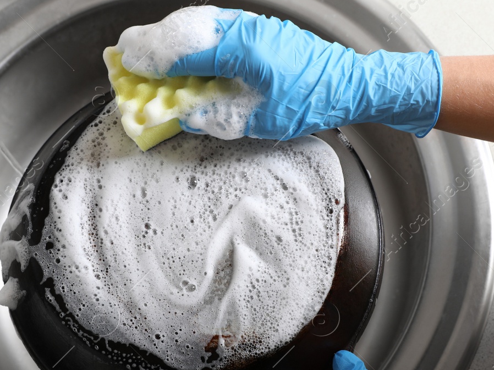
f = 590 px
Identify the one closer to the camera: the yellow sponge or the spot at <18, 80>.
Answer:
The yellow sponge.
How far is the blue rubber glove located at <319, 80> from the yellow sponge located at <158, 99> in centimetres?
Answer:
Around 11.3 centimetres.
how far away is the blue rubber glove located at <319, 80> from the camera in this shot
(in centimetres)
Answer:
Around 41.0 centimetres.
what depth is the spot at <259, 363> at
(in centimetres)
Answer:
Around 39.1 centimetres.
